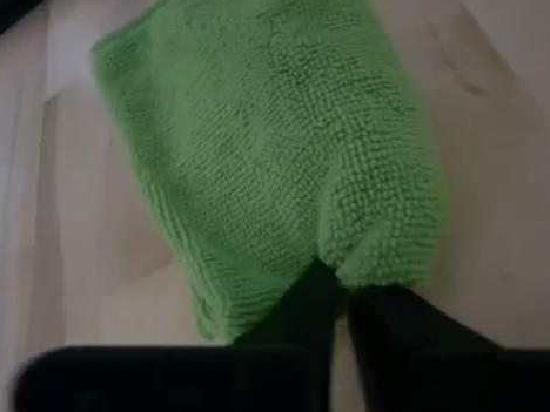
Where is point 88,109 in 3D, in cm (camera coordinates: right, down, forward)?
(-11.0, -5.7, 23.7)

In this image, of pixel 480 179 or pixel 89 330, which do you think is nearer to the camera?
pixel 480 179

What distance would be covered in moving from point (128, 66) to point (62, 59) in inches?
4.98

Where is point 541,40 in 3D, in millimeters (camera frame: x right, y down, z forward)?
(88, -55, 117)

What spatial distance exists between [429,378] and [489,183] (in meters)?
0.078

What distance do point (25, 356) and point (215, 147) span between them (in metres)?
0.139

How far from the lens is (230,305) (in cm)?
12.1

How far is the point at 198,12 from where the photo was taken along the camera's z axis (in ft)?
0.530

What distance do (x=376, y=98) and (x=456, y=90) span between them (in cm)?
3.6

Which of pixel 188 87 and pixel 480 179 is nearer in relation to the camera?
pixel 480 179

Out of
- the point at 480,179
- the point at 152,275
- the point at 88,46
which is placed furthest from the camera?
the point at 88,46

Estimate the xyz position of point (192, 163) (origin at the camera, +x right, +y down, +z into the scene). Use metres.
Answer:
(-0.031, -0.016, 0.151)

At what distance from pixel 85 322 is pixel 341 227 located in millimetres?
135

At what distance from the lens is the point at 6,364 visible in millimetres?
193

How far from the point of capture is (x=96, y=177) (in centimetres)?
20.9

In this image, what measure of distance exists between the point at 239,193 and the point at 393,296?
0.238ft

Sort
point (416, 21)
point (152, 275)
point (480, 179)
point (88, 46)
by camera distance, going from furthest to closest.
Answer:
1. point (88, 46)
2. point (152, 275)
3. point (416, 21)
4. point (480, 179)

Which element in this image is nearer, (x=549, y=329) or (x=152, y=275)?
(x=549, y=329)

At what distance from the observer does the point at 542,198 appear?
0.102m

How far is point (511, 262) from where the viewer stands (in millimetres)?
101

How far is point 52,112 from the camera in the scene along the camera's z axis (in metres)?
0.257

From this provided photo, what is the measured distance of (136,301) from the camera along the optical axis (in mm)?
165

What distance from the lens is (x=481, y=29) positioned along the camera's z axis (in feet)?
0.424
